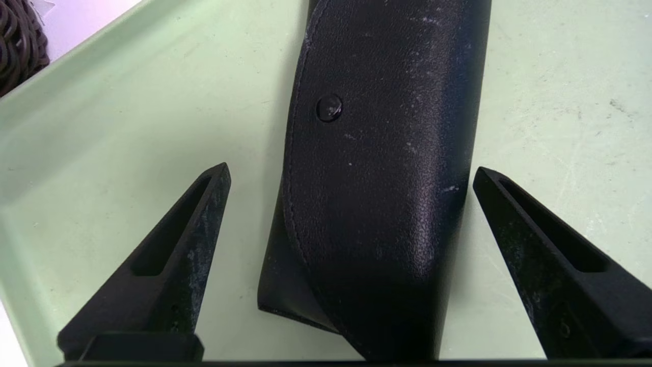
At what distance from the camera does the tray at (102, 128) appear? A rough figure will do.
The range from the camera to the tray at (102, 128) is 16cm.

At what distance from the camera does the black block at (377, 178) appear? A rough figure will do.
The range from the camera to the black block at (377, 178) is 10cm.

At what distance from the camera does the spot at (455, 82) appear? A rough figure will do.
The range from the camera to the spot at (455, 82) is 10cm.

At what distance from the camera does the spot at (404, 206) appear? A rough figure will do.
The range from the camera to the spot at (404, 206) is 10cm.

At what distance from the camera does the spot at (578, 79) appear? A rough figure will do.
The range from the camera to the spot at (578, 79) is 13cm.

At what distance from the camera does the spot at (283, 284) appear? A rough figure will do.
The range from the camera to the spot at (283, 284) is 12cm.

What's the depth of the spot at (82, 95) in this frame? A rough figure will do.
Measured from the camera, the spot at (82, 95) is 16cm away.

